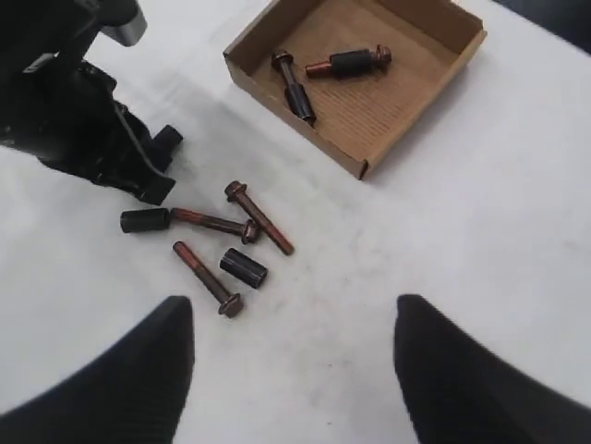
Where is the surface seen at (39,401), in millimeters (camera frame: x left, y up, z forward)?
(40, -31, 70)

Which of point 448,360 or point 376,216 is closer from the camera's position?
point 448,360

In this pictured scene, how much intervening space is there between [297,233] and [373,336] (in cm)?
9.7

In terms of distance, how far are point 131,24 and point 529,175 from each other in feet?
1.04

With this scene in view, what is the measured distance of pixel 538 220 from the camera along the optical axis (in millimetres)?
360

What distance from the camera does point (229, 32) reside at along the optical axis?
16.73 inches

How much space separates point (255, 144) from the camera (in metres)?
0.39

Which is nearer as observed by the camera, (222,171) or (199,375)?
(199,375)

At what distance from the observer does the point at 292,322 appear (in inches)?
13.45

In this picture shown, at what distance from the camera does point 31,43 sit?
0.20 meters

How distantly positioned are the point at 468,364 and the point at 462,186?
1.013ft

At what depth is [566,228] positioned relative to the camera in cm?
35.7

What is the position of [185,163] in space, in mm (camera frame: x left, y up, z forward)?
(96, 33, 385)

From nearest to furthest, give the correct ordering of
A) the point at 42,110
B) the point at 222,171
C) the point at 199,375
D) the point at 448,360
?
the point at 448,360
the point at 42,110
the point at 199,375
the point at 222,171

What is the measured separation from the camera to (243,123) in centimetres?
39.5

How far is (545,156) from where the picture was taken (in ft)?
1.23

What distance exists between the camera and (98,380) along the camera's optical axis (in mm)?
76

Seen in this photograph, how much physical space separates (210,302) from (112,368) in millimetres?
274

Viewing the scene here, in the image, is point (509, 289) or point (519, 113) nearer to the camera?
point (509, 289)

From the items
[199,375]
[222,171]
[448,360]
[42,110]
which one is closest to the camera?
[448,360]

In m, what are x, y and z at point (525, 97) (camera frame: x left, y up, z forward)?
(-0.196, 0.090, 0.393)

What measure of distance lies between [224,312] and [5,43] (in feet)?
0.70

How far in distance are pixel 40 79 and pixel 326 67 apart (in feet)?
0.75
